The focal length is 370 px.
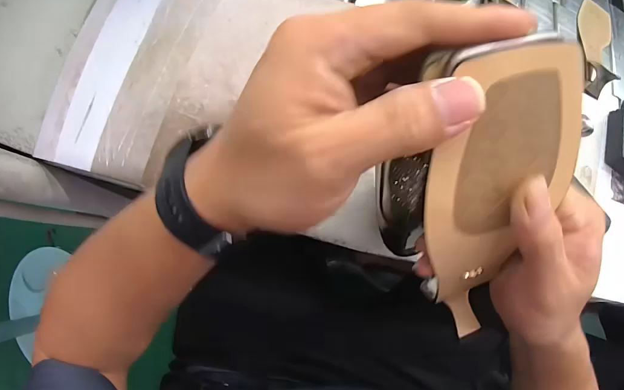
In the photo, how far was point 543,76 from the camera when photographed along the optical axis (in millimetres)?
123

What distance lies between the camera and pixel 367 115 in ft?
0.396

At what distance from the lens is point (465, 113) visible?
0.390 ft

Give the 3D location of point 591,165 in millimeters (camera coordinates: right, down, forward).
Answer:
(335, -41, 358)

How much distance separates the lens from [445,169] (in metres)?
0.148

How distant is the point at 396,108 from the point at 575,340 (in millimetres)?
196

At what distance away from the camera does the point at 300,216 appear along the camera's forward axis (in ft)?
0.472

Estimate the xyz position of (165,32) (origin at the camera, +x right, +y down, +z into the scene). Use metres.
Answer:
(-0.162, -0.177, 0.356)

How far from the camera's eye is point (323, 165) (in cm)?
12.5

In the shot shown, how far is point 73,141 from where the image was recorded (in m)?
0.335

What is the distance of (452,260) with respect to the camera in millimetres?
183

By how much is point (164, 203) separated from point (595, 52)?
60.9 centimetres

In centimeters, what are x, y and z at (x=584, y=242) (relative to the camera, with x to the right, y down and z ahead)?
(14.1, 2.3, 15.4)

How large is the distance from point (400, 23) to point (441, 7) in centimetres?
1.7

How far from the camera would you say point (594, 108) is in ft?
1.298
